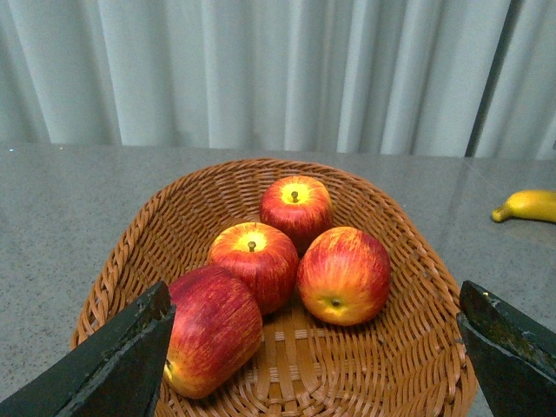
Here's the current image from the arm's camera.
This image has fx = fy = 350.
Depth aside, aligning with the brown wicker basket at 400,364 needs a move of 7.2 cm to the right and 12.8 cm down.
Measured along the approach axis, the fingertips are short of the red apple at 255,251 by 12.5 cm.
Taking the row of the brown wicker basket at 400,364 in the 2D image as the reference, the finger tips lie above it.
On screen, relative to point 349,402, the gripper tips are higher.
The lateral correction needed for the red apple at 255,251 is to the left.
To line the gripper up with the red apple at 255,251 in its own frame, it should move 2.4 cm to the left and 7.9 cm down.
